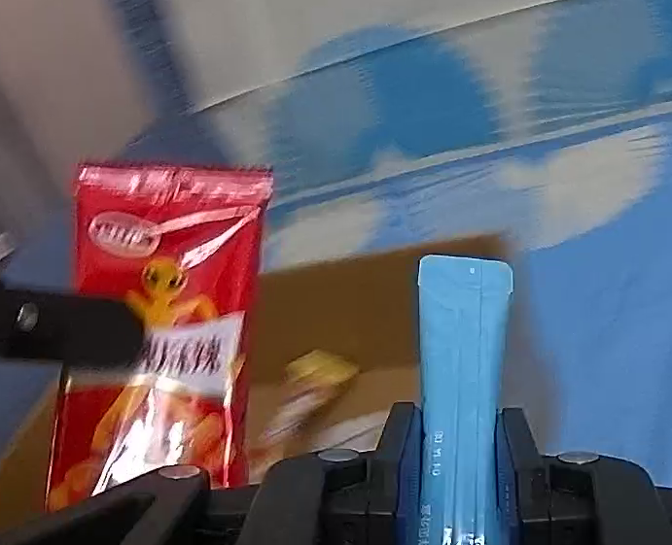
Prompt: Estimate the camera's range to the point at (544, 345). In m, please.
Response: 0.538 m.

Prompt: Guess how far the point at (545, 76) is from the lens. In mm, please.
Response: 694 mm.

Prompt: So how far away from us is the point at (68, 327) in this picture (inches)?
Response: 7.5 in.

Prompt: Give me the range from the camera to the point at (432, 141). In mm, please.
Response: 766 mm.

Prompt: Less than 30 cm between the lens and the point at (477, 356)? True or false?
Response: True.

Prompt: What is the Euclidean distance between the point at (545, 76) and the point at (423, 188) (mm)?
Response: 180 mm.

